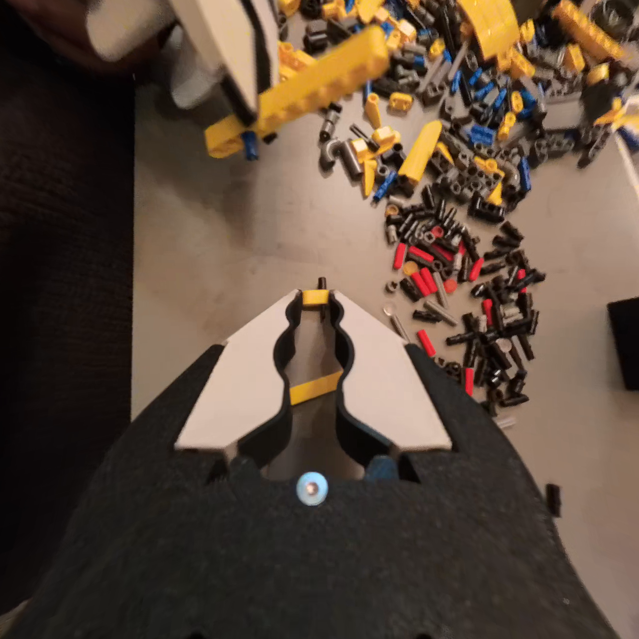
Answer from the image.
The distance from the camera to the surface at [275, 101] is 9.0 centimetres.
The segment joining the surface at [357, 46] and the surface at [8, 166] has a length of 13.7 centimetres.
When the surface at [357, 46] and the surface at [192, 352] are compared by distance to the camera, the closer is the surface at [357, 46].
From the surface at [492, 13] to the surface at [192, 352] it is 30.3 centimetres.
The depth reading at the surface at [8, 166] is 10.5 centimetres.
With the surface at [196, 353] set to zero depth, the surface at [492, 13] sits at 4.3 centimetres.
